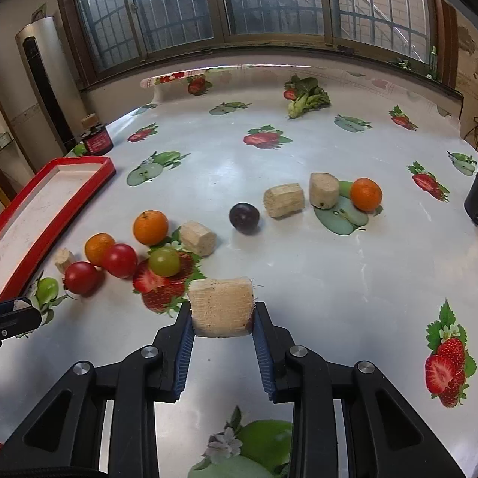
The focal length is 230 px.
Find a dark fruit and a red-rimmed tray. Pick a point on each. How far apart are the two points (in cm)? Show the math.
Dark fruit: at (244, 216), depth ≈ 19.9 cm
Red-rimmed tray: at (42, 216), depth ≈ 29.5 cm
Offset across the image ≈ 31.9 cm
Depth offset = 29.5 - 19.9 = 9.6 cm
Total distance = √(offset across the image² + depth offset²) = √(31.9² + 9.6²) = 33.3 cm
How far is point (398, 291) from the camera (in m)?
0.151
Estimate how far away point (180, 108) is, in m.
0.495
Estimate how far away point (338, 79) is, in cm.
37.5
